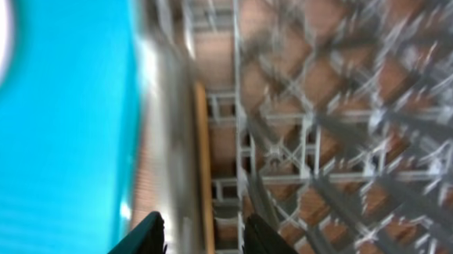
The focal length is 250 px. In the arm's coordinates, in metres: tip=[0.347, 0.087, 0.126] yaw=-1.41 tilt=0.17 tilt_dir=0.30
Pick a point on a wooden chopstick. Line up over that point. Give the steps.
Wooden chopstick: at (203, 150)
Going straight down, the gripper lands at: (207, 139)
Offset right in the image ~ -0.003 m
Offset up in the image ~ -0.009 m
Image right, in the arm's axes = (cos(yaw), sin(yaw)) = (cos(-1.41), sin(-1.41)) = (0.160, -0.987)
Image up, in the arm's axes = (-sin(yaw), cos(yaw)) = (0.987, 0.160)
Move = offset right * image right + offset up * image up = -0.003 * (0.160, -0.987) + (-0.009) * (0.987, 0.160) = (-0.009, 0.002) m
New position = tip + move = (0.347, 0.087) + (-0.009, 0.002) = (0.338, 0.089) m
Length of the move = sqrt((-0.009)**2 + 0.002**2) = 0.009 m
Lined up already (within 0.02 m)? 0.009 < 0.02, so yes
